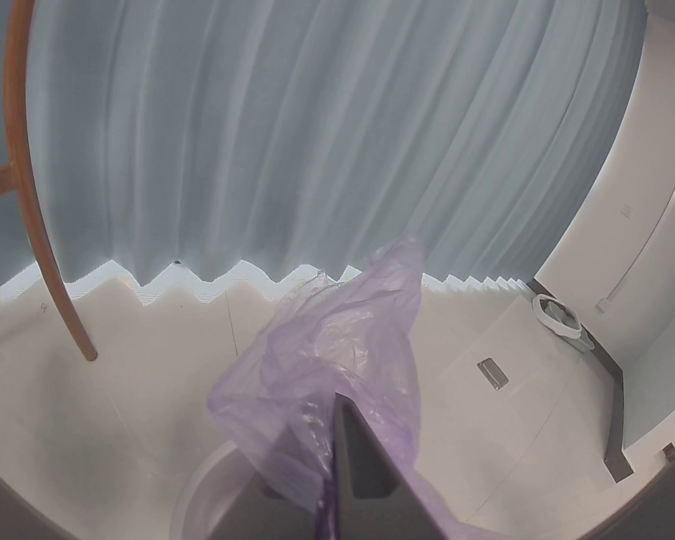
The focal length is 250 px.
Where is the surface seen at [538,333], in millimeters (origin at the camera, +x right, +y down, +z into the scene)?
(1218, 381, 1274)

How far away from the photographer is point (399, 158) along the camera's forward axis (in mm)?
668

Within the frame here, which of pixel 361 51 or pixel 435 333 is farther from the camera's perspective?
pixel 435 333

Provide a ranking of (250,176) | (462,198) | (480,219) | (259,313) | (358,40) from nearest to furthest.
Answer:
(358,40) → (250,176) → (259,313) → (462,198) → (480,219)

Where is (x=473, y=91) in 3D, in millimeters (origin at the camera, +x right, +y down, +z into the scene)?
(425, -544, 622)

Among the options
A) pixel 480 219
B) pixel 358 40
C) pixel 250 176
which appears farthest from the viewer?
pixel 480 219

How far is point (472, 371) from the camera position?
31.95 inches

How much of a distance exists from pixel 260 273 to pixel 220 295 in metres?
0.180

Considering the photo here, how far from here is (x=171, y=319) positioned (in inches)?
22.59

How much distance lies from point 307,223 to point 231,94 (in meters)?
0.390

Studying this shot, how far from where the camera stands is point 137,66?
1.037 ft

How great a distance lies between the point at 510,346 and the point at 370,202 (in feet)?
3.177

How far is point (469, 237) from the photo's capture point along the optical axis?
1.141 m

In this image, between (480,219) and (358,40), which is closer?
(358,40)

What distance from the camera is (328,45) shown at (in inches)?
17.47

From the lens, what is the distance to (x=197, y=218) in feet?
1.958

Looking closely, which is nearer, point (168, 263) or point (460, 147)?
point (168, 263)

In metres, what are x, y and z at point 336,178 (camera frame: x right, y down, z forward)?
(-0.001, -0.251, 0.669)

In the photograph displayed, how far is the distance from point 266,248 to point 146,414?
544 mm

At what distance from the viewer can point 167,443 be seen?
1.134 feet

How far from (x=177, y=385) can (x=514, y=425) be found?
3.215ft

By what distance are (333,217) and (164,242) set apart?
49.7cm

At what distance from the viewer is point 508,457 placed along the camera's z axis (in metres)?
0.542
